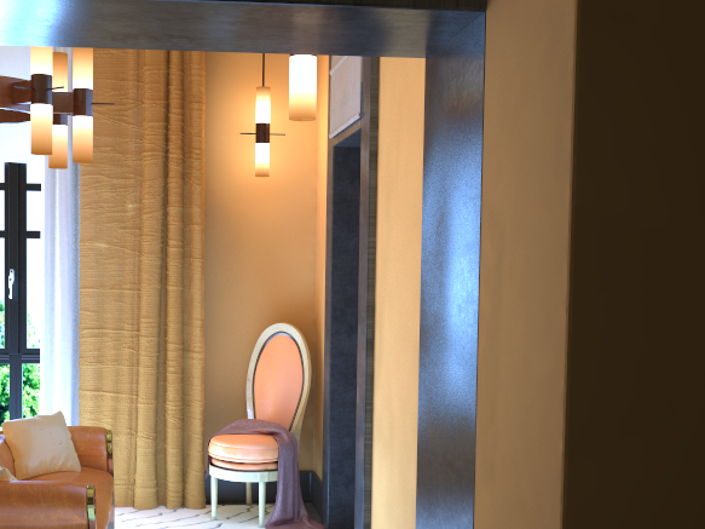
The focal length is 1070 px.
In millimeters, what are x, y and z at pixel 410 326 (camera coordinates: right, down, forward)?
(225, 242, 4210)

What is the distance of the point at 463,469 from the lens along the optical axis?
2.63 metres

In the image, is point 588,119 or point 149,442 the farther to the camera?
point 149,442

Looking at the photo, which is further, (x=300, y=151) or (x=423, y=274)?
(x=300, y=151)

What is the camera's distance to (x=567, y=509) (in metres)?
2.00

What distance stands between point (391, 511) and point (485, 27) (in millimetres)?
2519

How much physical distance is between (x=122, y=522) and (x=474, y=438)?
13.1 ft

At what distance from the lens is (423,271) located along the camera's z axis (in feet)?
10.1

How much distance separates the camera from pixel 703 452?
6.71ft

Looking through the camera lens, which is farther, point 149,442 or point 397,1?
point 149,442

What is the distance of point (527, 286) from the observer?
221 cm

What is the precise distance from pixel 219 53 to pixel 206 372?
1.97 metres

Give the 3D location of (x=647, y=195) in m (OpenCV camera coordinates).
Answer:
(0.54, -0.12, 2.02)

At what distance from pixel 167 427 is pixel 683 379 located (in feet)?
15.6

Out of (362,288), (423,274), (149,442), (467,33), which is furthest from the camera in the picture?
(149,442)

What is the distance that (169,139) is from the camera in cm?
641

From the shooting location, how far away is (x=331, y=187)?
5976mm

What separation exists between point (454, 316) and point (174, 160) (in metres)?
3.94

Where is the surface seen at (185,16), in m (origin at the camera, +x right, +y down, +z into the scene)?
(-0.40, -0.59, 2.57)

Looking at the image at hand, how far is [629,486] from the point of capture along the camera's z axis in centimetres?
202

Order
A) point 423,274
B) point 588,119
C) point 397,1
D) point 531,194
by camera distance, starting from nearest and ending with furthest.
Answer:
point 588,119 < point 531,194 < point 397,1 < point 423,274

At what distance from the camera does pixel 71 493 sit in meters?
4.23

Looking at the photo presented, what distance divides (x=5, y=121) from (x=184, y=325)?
200 cm
